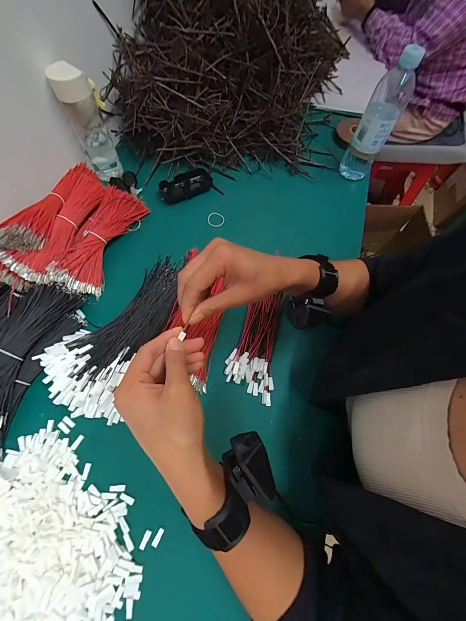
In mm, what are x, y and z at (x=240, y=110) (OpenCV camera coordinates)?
(18, -453, 598)

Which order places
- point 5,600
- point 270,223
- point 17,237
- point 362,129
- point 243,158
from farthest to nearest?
point 270,223, point 243,158, point 362,129, point 17,237, point 5,600

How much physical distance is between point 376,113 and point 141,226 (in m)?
0.531

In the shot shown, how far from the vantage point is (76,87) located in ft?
1.451

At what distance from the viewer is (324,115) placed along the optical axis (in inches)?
28.56

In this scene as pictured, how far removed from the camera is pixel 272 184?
0.626 meters

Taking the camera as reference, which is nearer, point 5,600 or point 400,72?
point 5,600

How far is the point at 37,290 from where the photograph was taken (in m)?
0.405

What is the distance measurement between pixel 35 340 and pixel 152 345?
0.830 feet

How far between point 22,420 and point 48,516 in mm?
138

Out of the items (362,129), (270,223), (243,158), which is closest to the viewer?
(362,129)

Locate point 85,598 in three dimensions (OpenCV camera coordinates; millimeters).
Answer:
(-169, 330, 301)

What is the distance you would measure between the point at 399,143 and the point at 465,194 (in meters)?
0.638

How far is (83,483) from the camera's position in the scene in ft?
1.155

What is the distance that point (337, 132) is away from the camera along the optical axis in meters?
0.665

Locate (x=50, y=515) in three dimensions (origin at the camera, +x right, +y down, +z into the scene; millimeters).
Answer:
(-226, 254, 326)

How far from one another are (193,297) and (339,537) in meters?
0.328

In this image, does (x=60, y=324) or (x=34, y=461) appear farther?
(x=60, y=324)

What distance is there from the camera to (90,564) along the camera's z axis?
312 millimetres

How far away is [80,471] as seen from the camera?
35.9cm

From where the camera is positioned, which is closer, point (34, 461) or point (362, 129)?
point (34, 461)

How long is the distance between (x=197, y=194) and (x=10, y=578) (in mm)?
648

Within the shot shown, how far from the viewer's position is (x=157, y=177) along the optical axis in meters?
0.585
